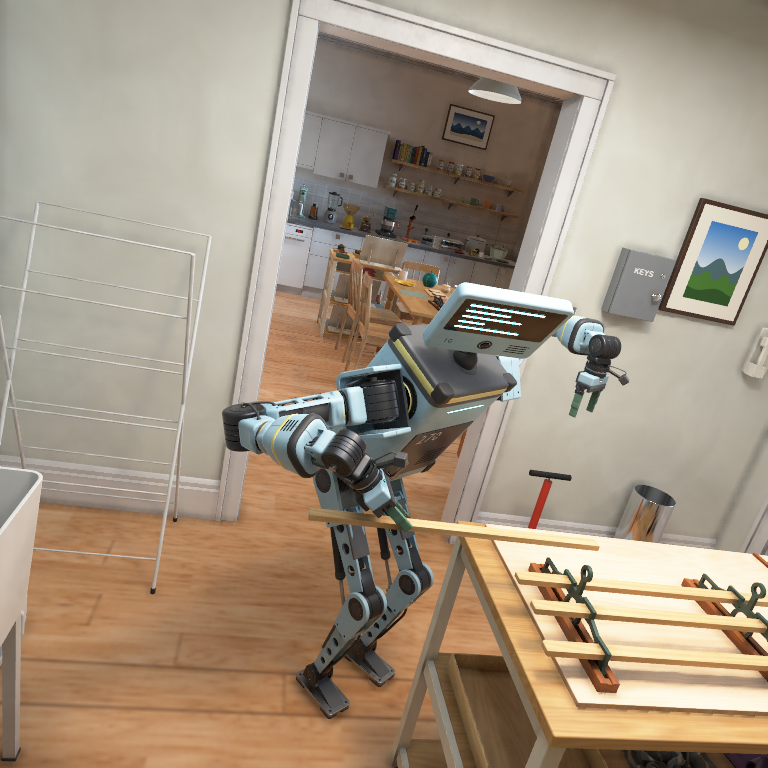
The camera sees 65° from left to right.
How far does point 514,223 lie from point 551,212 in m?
5.938

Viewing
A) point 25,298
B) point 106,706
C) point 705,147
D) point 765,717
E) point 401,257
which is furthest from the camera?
point 401,257

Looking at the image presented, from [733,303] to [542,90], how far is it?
1.303 meters

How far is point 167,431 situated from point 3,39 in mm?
1531

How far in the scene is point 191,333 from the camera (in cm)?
249.4

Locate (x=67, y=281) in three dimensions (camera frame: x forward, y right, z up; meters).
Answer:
(2.352, -1.230, 0.398)

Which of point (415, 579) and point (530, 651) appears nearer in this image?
point (530, 651)

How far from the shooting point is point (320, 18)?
2143 millimetres

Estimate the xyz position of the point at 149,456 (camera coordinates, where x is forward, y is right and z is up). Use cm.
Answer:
(266.1, -103.2, -31.9)

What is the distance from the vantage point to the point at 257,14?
2125 mm

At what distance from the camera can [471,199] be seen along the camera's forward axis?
7.845 m

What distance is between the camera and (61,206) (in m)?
2.174

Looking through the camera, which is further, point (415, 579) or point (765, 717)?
point (415, 579)

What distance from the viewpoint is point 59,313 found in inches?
94.12

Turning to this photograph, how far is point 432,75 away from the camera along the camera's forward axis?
7371 mm

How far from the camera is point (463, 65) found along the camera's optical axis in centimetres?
233.1

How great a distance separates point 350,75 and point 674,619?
290.52 inches

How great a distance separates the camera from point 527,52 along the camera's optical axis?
2269mm

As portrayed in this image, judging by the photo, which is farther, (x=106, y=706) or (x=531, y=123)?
(x=531, y=123)

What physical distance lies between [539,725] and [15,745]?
4.555ft

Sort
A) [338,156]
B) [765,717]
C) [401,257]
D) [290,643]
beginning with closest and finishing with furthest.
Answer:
[765,717], [290,643], [401,257], [338,156]

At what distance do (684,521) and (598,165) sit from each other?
6.349 ft

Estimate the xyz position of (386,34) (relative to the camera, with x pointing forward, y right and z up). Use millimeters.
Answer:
(2191, 9, 1266)
